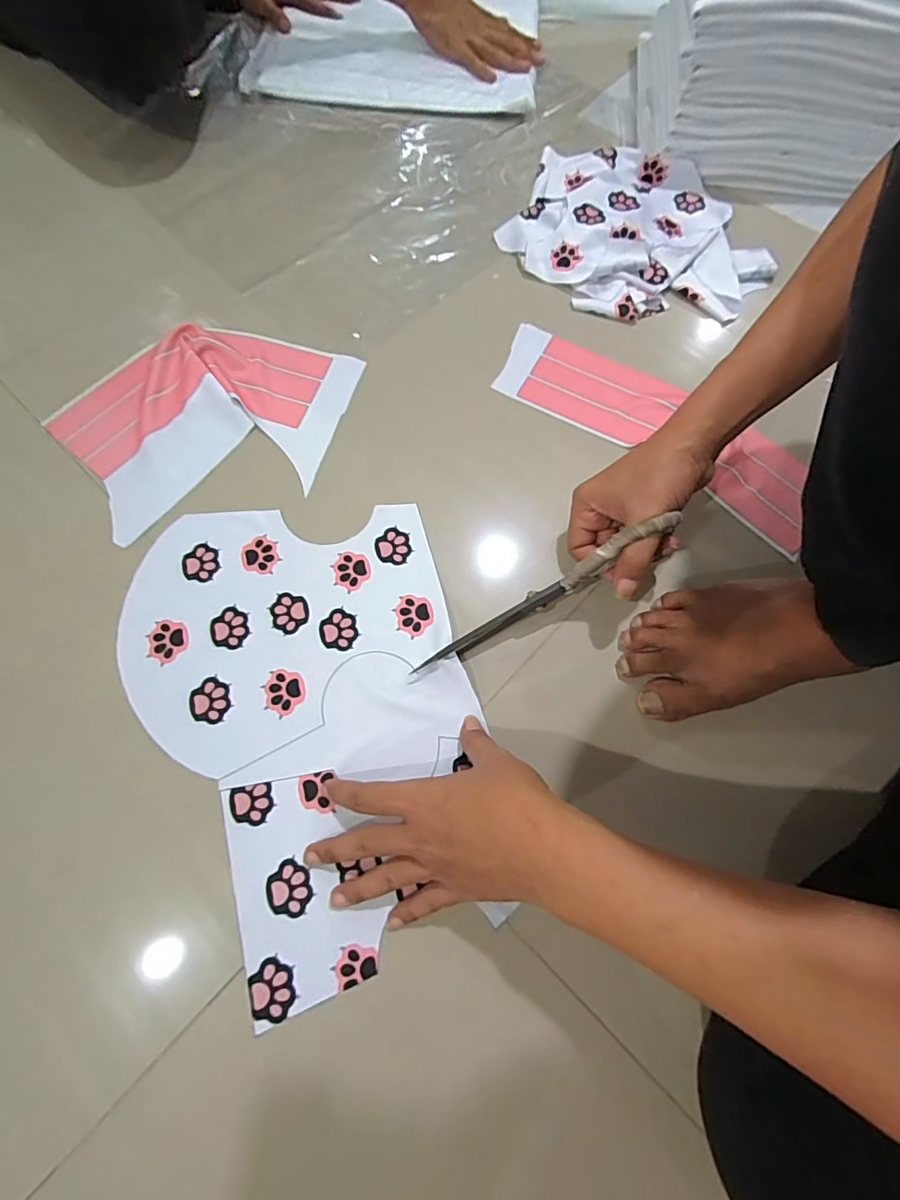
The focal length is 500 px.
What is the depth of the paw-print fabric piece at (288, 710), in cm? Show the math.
Endpoints: (195, 513), (351, 989)
Real size ≈ 40.8 cm
Size in the image = √((351 - 195)² + (989 - 513)²) = 501 px
Depth = focal length · real size / size in the image = 500 · 40.8 / 501 = 40.7 cm
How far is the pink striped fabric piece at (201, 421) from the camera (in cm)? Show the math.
Endpoints: (67, 450), (364, 362)
Real size ≈ 31.2 cm
Size in the image = √((364 - 67)² + (450 - 362)²) = 310 px
Depth = focal length · real size / size in the image = 500 · 31.2 / 310 = 50.3 cm
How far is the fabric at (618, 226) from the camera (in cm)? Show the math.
Endpoints: (500, 250), (766, 250)
Real size ≈ 31.9 cm
Size in the image = 766 - 500 = 266 px
Depth = focal length · real size / size in the image = 500 · 31.9 / 266 = 60.0 cm
